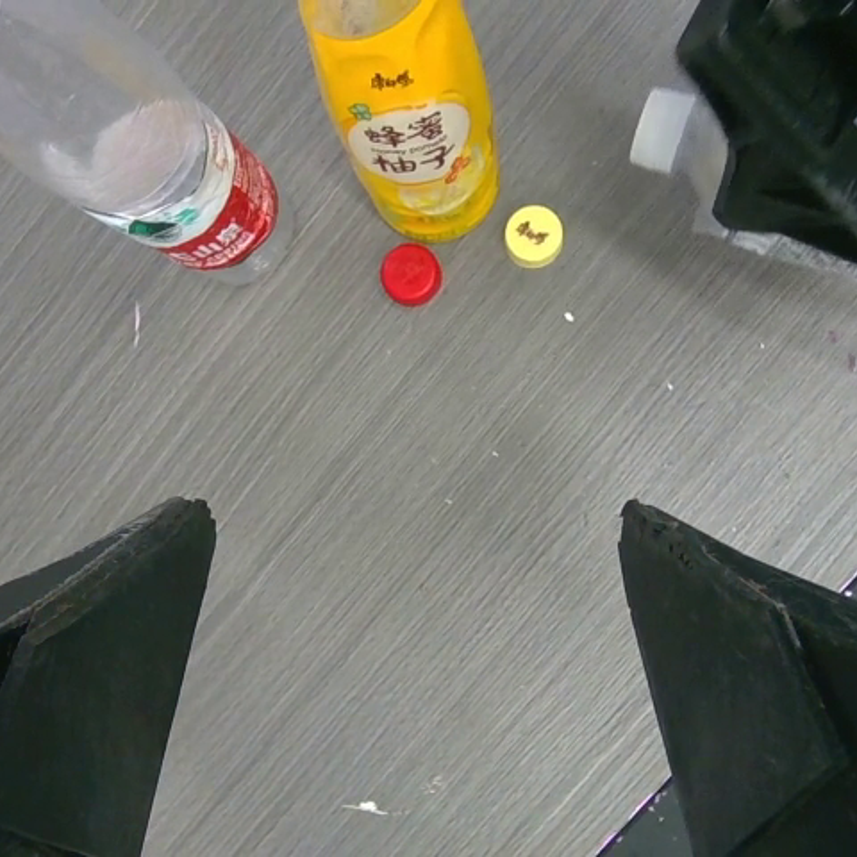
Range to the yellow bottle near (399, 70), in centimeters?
22.0 cm

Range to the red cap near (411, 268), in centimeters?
36.1 cm

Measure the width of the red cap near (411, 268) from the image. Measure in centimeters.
3.2 cm

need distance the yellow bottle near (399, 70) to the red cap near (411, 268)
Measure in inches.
5.7 in

